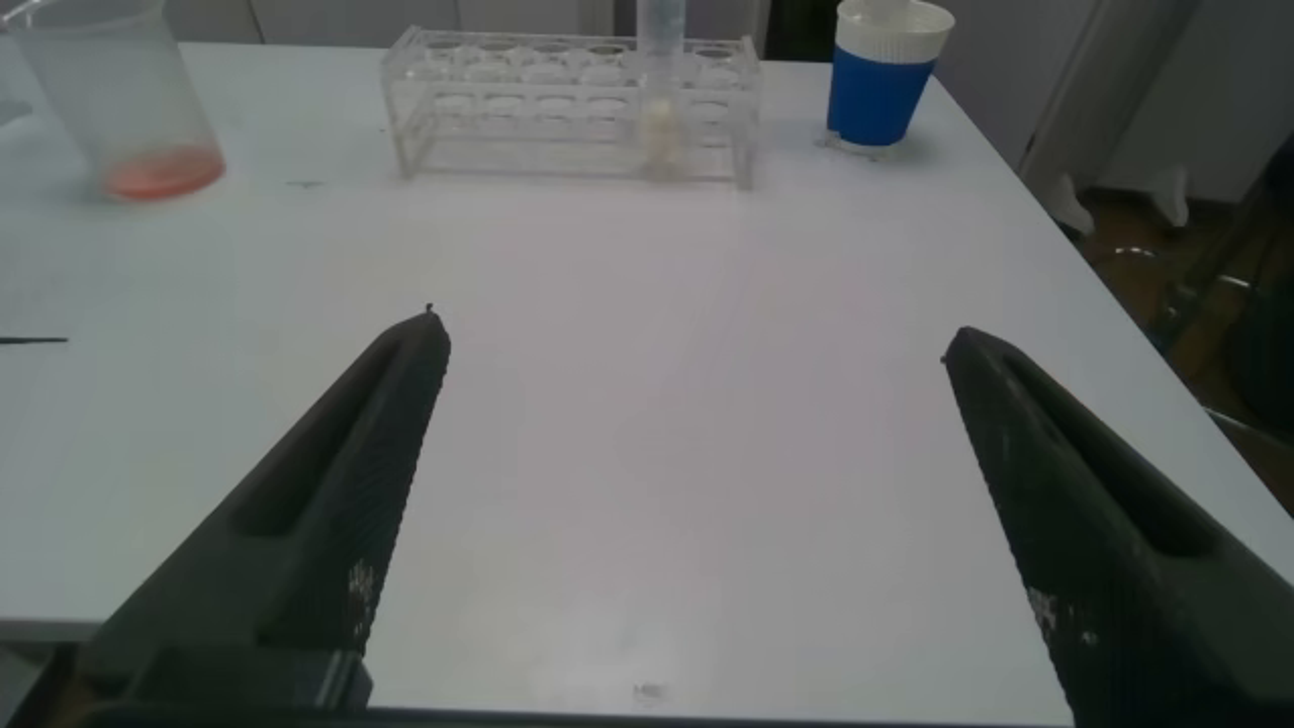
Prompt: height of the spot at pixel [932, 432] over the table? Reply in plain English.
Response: Relative to the table, the height of the spot at pixel [932, 432] is 0.0 inches.

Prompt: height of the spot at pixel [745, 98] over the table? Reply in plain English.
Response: Relative to the table, the height of the spot at pixel [745, 98] is 2.2 inches.

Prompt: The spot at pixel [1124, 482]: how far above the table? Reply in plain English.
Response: The spot at pixel [1124, 482] is 6.2 inches above the table.

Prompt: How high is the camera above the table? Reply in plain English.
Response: The lens's height over the table is 8.9 inches.

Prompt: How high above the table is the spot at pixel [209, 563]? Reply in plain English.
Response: Measured up from the table, the spot at pixel [209, 563] is at 6.3 inches.

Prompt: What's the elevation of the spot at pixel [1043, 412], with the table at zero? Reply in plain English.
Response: The spot at pixel [1043, 412] is 6.1 inches above the table.

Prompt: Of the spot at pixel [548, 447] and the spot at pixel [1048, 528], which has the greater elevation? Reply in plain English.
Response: Of the spot at pixel [548, 447] and the spot at pixel [1048, 528], the spot at pixel [1048, 528] is higher.

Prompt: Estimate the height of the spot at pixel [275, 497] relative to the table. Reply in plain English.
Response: Measured up from the table, the spot at pixel [275, 497] is at 6.2 inches.

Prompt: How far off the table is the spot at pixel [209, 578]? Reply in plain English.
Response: Relative to the table, the height of the spot at pixel [209, 578] is 6.3 inches.

